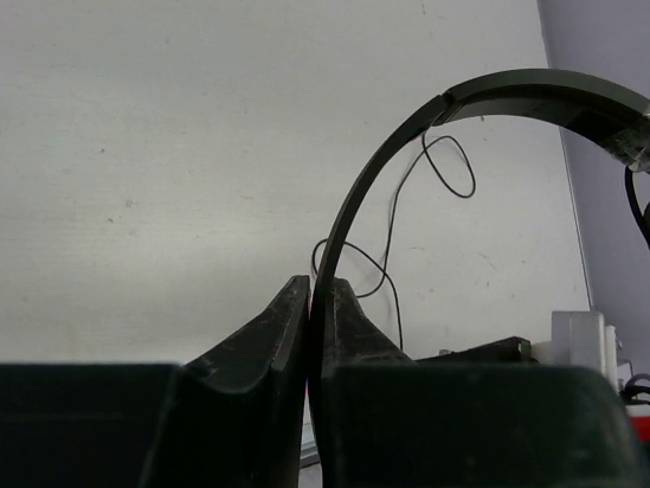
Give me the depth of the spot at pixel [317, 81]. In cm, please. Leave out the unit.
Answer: 48.7
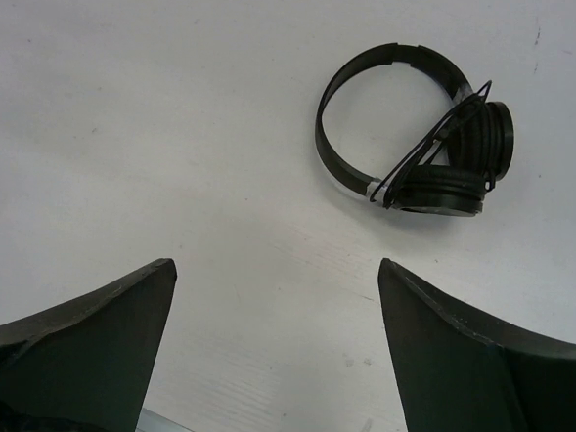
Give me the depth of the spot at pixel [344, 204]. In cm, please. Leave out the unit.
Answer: 35.1
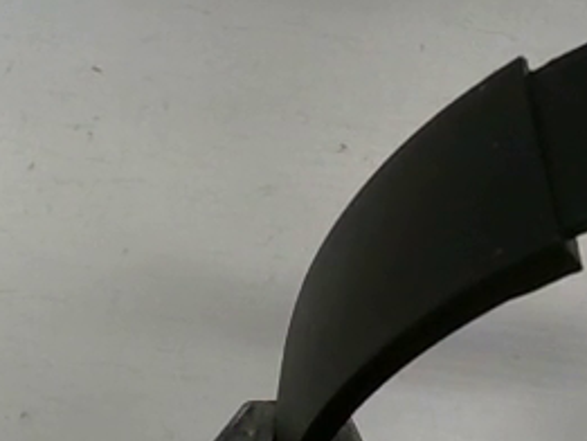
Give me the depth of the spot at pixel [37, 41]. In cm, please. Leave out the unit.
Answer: 33.9
